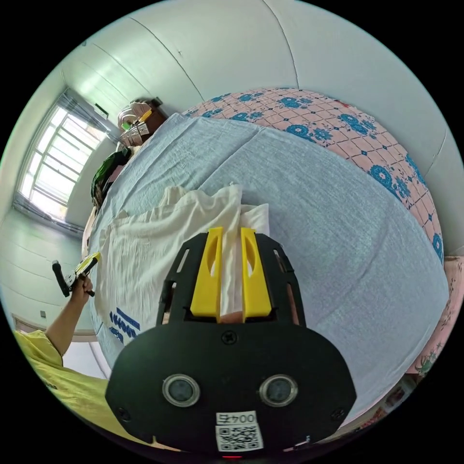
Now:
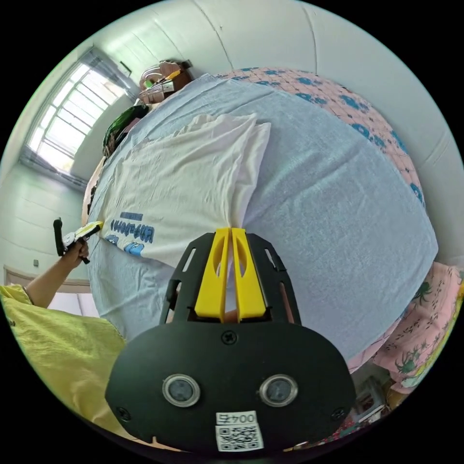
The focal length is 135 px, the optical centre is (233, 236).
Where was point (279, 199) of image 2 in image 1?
hidden
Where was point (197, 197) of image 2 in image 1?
hidden
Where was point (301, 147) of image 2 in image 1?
[316, 246]
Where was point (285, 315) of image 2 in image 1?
on the gripper
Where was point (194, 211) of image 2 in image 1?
hidden
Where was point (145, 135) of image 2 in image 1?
[121, 202]
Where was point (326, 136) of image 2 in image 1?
[346, 213]
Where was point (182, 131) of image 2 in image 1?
[154, 213]
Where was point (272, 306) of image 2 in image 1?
on the gripper
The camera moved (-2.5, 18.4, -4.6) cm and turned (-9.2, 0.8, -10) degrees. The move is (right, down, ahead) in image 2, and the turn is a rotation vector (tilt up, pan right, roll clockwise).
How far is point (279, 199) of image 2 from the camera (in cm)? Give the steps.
In image 1: hidden, so can't triangulate
Depth ≈ 21.2 cm
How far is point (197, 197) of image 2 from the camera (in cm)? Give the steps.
In image 1: hidden, so can't triangulate
Depth ≈ 25.7 cm
